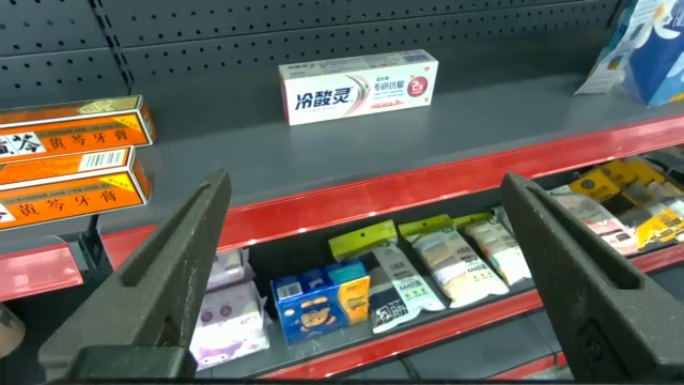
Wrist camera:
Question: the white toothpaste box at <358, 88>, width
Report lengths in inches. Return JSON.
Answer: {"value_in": 2.8}

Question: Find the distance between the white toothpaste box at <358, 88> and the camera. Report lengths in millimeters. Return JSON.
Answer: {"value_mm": 416}

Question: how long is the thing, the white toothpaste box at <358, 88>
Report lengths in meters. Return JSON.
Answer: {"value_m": 0.193}

